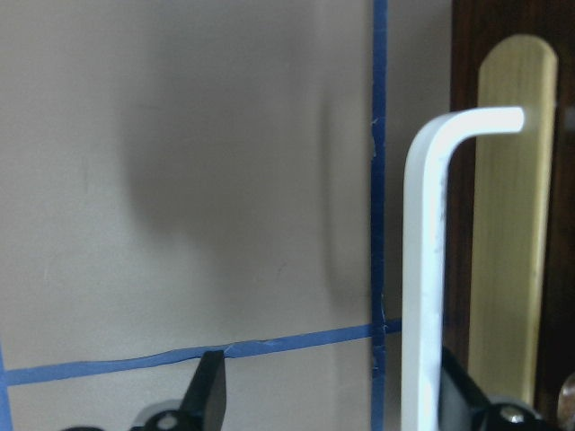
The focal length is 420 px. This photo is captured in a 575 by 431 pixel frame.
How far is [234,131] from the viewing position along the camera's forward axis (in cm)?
25.7

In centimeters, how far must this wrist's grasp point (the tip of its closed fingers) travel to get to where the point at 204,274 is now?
12.7

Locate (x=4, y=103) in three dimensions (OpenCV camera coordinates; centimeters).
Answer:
(-15.5, -6.1, 22.4)

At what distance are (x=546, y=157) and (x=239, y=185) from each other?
177mm

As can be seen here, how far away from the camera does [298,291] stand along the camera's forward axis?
0.28 meters

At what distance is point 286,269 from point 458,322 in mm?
133

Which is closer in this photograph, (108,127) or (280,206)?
(108,127)

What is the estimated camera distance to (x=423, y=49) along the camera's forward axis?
0.28m

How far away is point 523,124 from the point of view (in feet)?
0.41

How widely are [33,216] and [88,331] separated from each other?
0.248 ft

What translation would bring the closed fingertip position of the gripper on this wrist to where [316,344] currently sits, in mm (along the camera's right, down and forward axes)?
(6, 32, 132)

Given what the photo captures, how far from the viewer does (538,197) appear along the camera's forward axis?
123 millimetres

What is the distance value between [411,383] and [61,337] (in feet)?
0.69

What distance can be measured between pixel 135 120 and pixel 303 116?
10.2cm

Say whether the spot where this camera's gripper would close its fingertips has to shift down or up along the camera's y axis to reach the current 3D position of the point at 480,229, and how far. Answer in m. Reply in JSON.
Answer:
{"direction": "up", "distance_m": 0.053}

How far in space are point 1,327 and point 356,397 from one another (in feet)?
0.78

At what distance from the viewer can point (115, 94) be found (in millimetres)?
237

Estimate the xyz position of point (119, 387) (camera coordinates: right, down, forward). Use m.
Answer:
(-0.108, 0.108, 0.263)

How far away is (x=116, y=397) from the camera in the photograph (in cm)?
26.3

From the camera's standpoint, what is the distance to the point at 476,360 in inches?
5.86

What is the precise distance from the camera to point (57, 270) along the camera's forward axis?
0.24 m

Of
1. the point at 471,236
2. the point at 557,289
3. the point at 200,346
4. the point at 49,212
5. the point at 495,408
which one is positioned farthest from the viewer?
the point at 200,346

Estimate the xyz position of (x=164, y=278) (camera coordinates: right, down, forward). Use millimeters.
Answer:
(-78, 38, 260)

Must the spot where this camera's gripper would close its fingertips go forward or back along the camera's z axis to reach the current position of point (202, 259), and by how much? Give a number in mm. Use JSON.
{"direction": "forward", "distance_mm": 103}

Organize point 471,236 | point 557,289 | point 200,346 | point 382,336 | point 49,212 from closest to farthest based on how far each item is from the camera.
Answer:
point 557,289 < point 471,236 < point 49,212 < point 200,346 < point 382,336

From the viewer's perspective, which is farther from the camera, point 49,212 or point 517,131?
point 49,212

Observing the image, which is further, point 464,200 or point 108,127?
point 108,127
